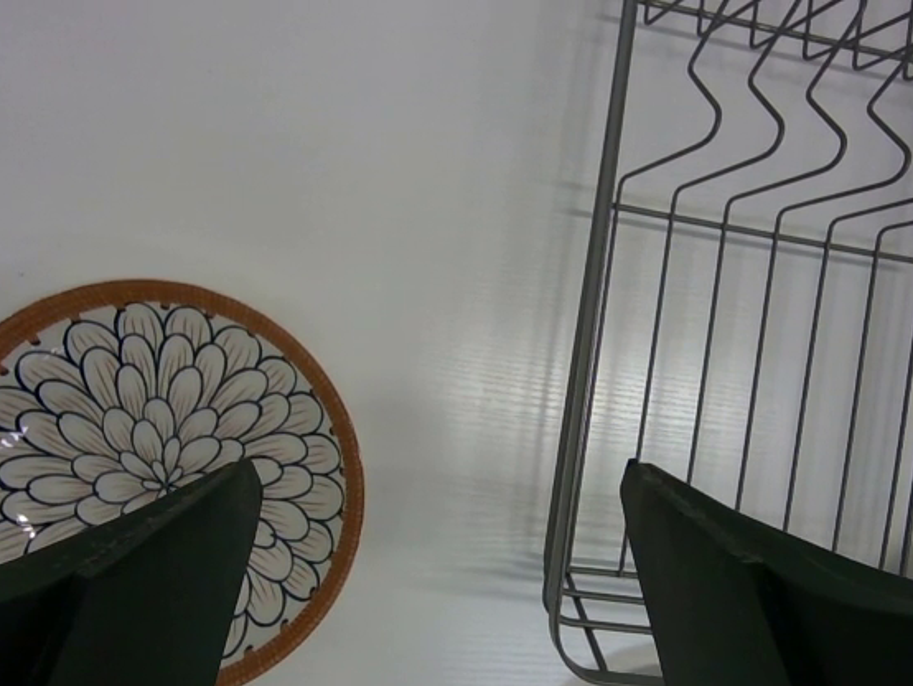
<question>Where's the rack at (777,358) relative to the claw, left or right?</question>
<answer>Right, that's it.</answer>
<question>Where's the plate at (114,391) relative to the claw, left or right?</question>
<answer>Left, that's it.</answer>
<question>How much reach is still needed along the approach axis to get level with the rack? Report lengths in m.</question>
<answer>0.172 meters forward.</answer>
